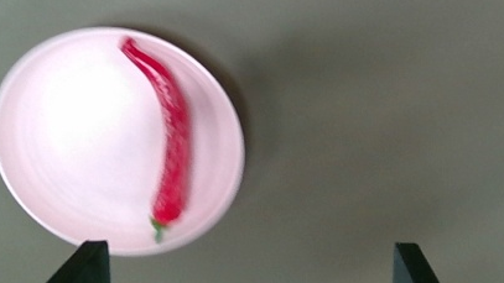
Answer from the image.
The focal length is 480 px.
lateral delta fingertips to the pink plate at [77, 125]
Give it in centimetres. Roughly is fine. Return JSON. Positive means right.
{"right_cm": -16}

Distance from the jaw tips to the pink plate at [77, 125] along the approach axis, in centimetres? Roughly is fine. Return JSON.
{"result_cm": 23}

